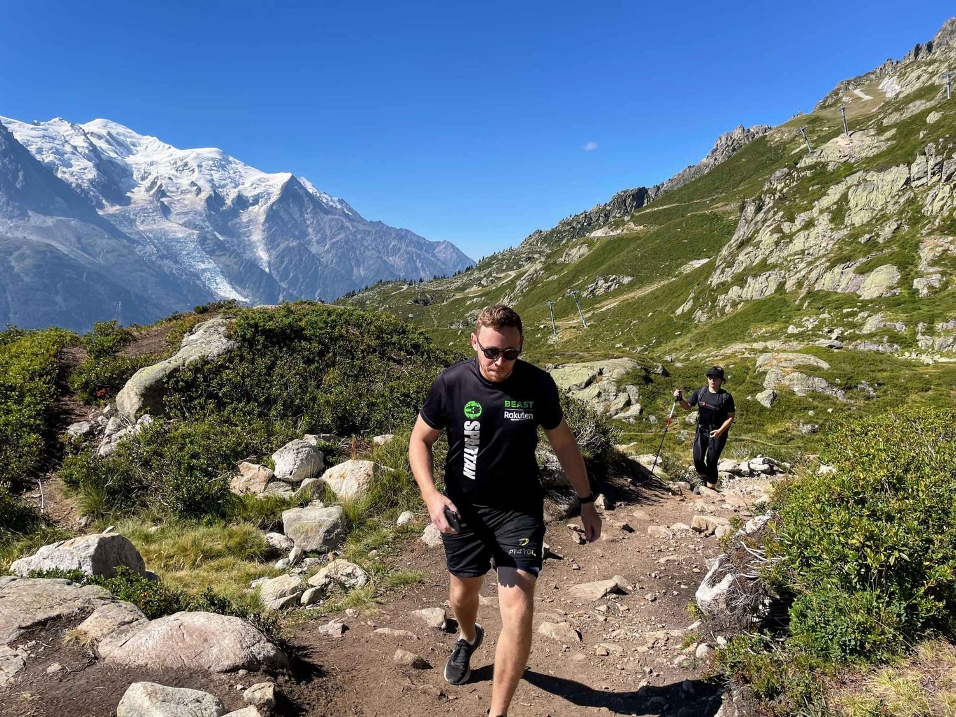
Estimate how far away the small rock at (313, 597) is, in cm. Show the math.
Endpoints: (300, 599), (324, 591)
Actual span ≈ 33.2 cm
Apparent span = sqrt((324 - 300)^2 + (599 - 591)^2) = 25 px
Focal length ≈ 480 px
Depth = focal length * actual span / apparent span = 480 * 33.2 / 25 = 637.4 cm
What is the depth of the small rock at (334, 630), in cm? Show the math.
Endpoints: (319, 626), (345, 631)
Actual span ≈ 30.8 cm
Apparent span = sqrt((345 - 319)^2 + (631 - 626)^2) = 26 px
Depth = focal length * actual span / apparent span = 480 * 30.8 / 26 = 568.6 cm
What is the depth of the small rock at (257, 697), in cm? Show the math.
Endpoints: (242, 696), (274, 696)
Actual span ≈ 24.5 cm
Apparent span = 274 - 242 = 32 px
Depth = focal length * actual span / apparent span = 480 * 24.5 / 32 = 367.5 cm
